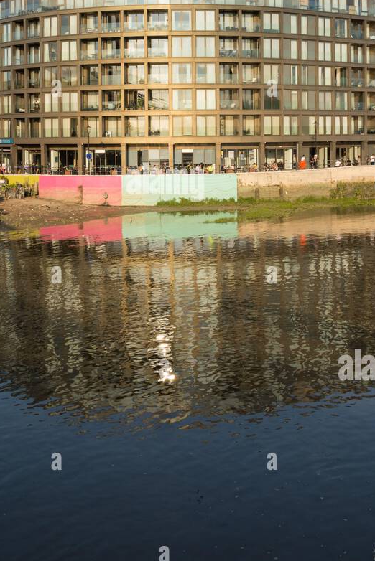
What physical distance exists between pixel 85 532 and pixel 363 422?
28.5ft

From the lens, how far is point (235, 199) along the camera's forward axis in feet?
261

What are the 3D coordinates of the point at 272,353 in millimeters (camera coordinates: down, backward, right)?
(2465, -28649, 2891)

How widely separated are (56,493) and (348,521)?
6159 mm

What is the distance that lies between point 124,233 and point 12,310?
88.5 ft

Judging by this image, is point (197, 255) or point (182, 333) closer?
point (182, 333)

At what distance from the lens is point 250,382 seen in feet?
83.5

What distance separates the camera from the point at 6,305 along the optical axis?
36.7 m

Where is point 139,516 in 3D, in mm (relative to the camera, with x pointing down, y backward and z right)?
(4777, -17232, -975)

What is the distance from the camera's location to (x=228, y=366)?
88.8 ft

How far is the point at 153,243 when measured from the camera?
5640 cm

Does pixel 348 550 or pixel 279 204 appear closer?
pixel 348 550

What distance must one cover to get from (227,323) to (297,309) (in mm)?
3983

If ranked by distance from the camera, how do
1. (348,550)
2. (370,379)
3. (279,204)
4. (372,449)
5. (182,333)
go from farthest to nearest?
(279,204)
(182,333)
(370,379)
(372,449)
(348,550)

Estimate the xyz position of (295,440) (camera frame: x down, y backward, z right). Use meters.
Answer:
(3.93, -20.90, 2.65)

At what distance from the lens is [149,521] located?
17068 millimetres

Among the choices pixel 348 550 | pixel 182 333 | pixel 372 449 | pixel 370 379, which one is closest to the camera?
pixel 348 550

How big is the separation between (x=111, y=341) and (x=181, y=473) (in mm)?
11718

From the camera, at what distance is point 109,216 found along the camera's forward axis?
241 ft

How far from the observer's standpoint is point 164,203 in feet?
255

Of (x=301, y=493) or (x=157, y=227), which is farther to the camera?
(x=157, y=227)

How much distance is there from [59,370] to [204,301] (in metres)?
11.7

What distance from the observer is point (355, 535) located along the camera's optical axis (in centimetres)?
1643
